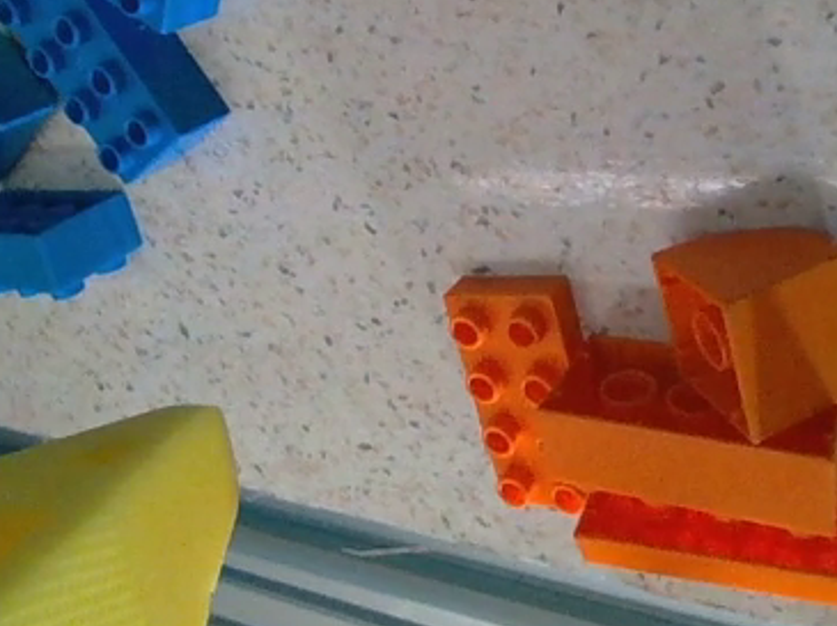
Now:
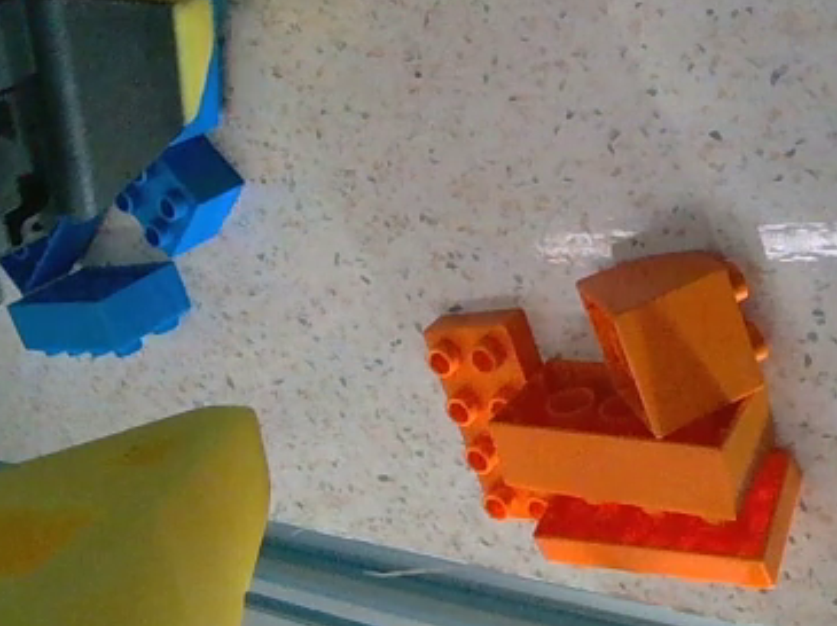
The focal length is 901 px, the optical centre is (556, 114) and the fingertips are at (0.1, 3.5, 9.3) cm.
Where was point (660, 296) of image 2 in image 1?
[773, 285]
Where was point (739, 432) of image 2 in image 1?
out of view
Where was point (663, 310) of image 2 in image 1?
[777, 301]
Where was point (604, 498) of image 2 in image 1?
[666, 501]
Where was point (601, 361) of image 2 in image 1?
[665, 342]
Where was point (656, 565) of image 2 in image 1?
[719, 574]
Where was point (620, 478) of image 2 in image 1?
[691, 481]
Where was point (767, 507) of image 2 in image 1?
out of view
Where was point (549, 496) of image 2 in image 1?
[594, 492]
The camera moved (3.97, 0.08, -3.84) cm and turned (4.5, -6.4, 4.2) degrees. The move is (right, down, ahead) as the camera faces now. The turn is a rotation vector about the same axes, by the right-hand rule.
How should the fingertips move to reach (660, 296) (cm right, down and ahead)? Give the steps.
Match in image 1: (773, 285)
Lens distortion: small
With the camera's turn undone = (773, 285) rotated by (-4.5, 6.4, -4.2) degrees = (903, 346)
Parallax in x = 903 − 660 = 243 px
Pixels from centre = 903 − 556 = 347 px
Depth = (focal length × move right − pixels from centre × move ahead) ÷ parallax = (901 × 3.97 − 347 × (-3.84)) ÷ 243 = (3576.97 − (-1332.48)) ÷ 243 = 4909.45 ÷ 243 = 20.2 cm
Right of the camera = (x − centre x) × depth ÷ focal length = (660 − 556) × 20.2 ÷ 901 = 2.3 cm
Down from the camera = (y − centre y) × depth ÷ focal length = (296 − 114) × 20.2 ÷ 901 = 4.1 cm
From the fingertips = (right, down, depth) − fingertips = (2.3, 4.1, 20.2) − (0.1, 3.5, 9.3) = (2.2, 0.6, 10.9) cm
Is that point where the fingertips would close? no
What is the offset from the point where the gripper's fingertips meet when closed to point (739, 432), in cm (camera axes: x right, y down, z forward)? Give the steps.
Match in image 1: out of view, so can't triangulate
Estimated depth ≈ 20.5 cm
Right of the camera = (x − centre x) × depth ÷ focal length = (739 − 556) × 20.5 ÷ 901 = 4.2 cm
Down from the camera = (y − centre y) × depth ÷ focal length = (432 − 114) × 20.5 ÷ 901 = 7.2 cm
From the fingertips = (right, down, depth) − fingertips = (4.2, 7.2, 20.5) − (0.1, 3.5, 9.3) = (4.1, 3.7, 11.2) cm
Is that point where the fingertips would close? no
